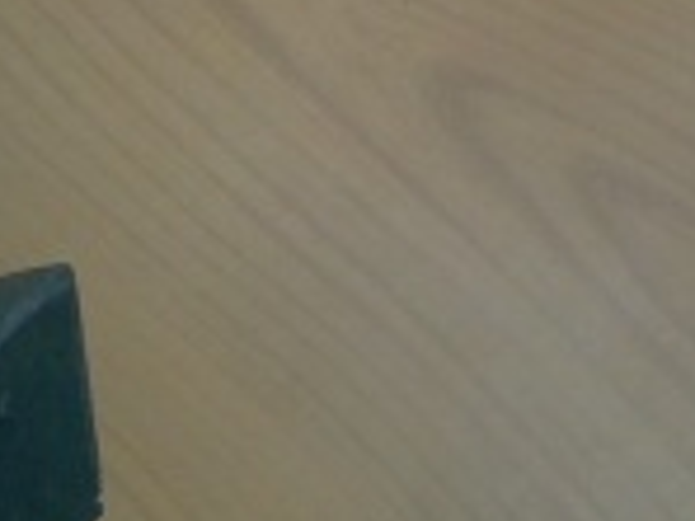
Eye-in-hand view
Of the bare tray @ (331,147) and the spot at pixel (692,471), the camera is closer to the spot at pixel (692,471).
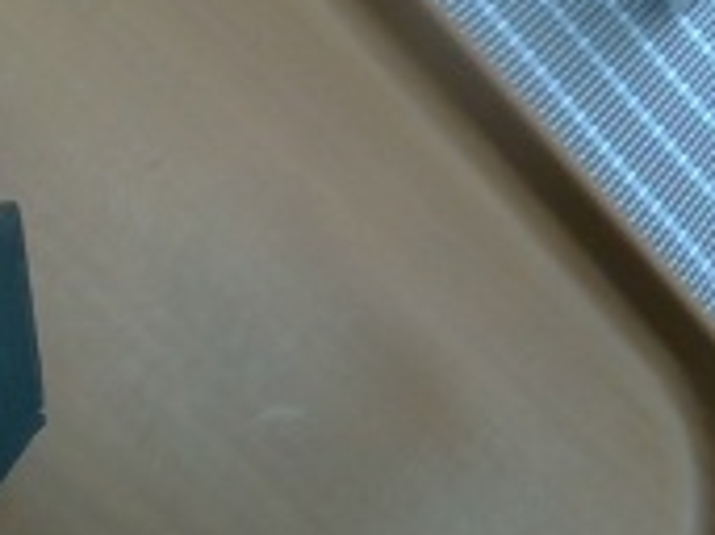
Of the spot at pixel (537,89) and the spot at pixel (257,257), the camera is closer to the spot at pixel (257,257).
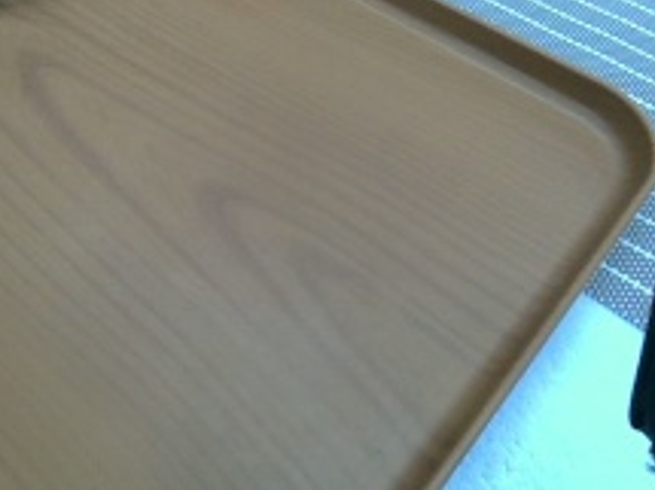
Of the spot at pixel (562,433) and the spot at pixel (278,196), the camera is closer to the spot at pixel (562,433).
